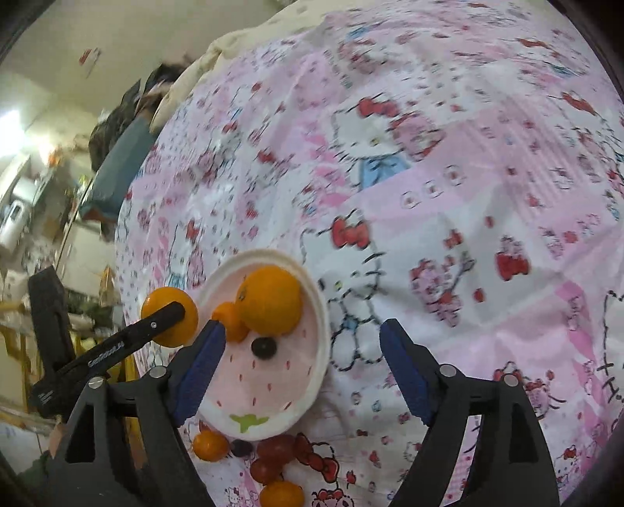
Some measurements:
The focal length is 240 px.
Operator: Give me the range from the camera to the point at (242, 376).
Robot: 22.8 centimeters
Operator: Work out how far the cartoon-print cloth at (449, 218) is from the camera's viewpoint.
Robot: 15.9 centimeters
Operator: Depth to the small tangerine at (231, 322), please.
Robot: 23.2 centimeters
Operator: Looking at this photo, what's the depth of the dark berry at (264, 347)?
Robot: 21.5 centimeters
